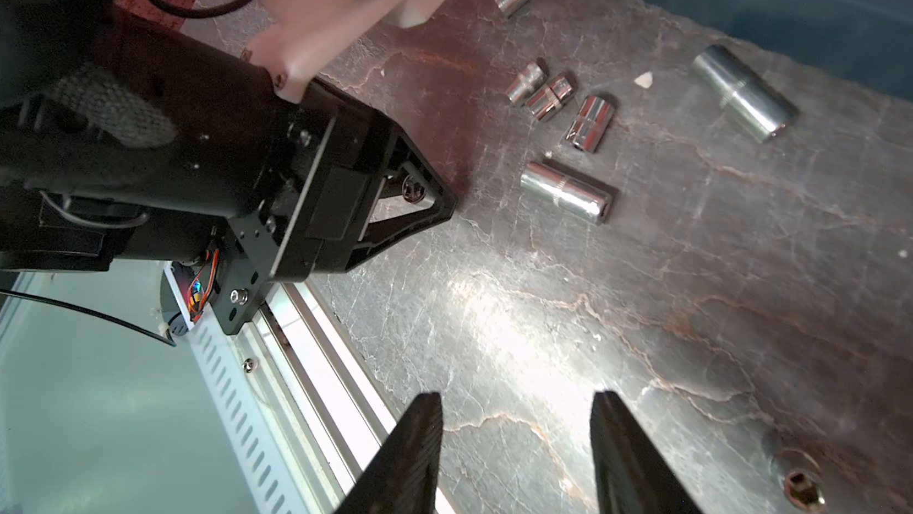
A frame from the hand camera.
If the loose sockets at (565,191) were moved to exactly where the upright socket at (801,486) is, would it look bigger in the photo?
yes

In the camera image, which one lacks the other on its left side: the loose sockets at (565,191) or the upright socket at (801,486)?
the loose sockets

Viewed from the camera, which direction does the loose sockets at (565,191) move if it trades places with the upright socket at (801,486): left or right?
right

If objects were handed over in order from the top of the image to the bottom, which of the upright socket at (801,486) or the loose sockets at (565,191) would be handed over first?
the loose sockets

